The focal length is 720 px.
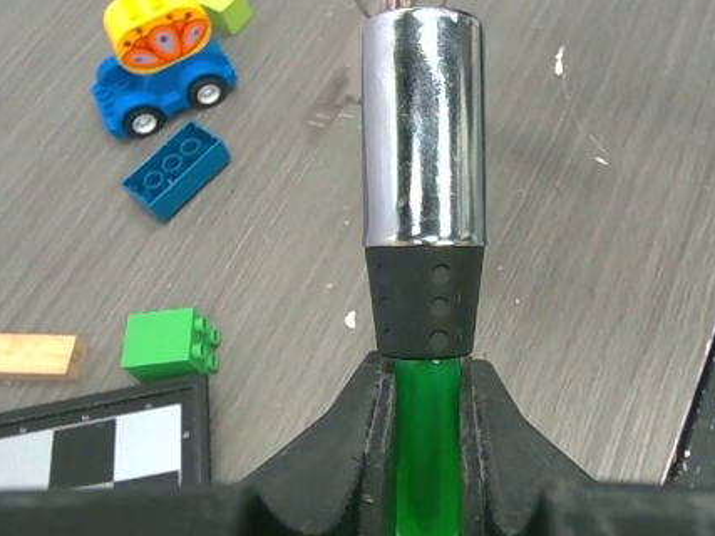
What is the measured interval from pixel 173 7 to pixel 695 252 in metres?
0.355

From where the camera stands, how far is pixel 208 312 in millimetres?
447

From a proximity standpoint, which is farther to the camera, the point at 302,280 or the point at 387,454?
the point at 302,280

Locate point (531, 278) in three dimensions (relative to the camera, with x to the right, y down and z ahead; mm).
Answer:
(102, 6, 412)

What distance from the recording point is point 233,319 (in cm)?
44.1

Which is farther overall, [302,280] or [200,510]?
[302,280]

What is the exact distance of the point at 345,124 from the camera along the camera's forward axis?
0.498m

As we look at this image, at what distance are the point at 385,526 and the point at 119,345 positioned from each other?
38.2 cm

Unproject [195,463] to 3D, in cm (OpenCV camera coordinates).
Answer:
(-8.2, 10.0, 37.8)

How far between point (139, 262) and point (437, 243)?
0.388m

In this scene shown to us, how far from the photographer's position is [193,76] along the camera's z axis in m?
0.508

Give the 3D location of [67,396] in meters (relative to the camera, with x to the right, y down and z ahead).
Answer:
(-0.166, 0.075, 0.437)

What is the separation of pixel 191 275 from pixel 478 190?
36.1 centimetres

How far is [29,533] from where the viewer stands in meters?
0.035

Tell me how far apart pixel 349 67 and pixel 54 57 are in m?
0.238

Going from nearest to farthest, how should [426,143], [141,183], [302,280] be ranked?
1. [426,143]
2. [302,280]
3. [141,183]

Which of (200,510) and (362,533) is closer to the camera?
(200,510)

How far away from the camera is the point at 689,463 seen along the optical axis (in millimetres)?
343

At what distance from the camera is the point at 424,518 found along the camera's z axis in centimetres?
12.2

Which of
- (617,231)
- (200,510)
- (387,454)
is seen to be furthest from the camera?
(617,231)

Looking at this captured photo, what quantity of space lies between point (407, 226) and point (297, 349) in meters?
0.311

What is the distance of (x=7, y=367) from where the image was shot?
44.0 centimetres

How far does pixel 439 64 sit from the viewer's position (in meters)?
0.118
